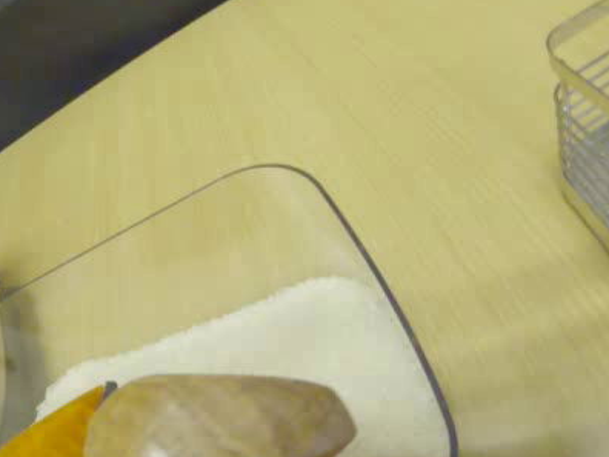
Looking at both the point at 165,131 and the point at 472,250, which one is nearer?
the point at 472,250

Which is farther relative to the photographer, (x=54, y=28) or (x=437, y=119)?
(x=54, y=28)

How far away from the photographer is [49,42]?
598mm

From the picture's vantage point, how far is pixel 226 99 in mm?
505

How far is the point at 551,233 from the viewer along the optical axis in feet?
0.934

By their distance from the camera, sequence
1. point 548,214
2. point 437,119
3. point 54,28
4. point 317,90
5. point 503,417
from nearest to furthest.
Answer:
point 503,417, point 548,214, point 437,119, point 317,90, point 54,28

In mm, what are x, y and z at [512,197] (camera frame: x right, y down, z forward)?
(138, -21, 310)

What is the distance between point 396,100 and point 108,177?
12.19 inches

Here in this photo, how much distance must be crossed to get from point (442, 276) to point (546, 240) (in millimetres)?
71

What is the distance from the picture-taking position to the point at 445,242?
0.312m

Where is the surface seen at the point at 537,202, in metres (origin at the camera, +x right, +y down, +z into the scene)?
(0.152, -0.017, 0.300)

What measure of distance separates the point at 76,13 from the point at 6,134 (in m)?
0.273

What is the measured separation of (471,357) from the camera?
259 mm

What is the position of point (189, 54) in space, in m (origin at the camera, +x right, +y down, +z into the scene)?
(-0.135, -0.253, 0.602)

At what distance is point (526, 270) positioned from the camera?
279 mm

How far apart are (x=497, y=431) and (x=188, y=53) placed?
0.585m

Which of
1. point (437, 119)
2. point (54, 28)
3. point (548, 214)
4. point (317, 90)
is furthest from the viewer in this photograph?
point (54, 28)

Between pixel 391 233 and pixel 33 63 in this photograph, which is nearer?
pixel 391 233

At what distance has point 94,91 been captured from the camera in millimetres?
664

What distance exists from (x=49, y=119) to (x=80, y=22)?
18.4 cm

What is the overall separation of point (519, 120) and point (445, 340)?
0.608 feet

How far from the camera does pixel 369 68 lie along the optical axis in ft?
1.461

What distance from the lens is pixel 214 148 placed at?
1.524ft
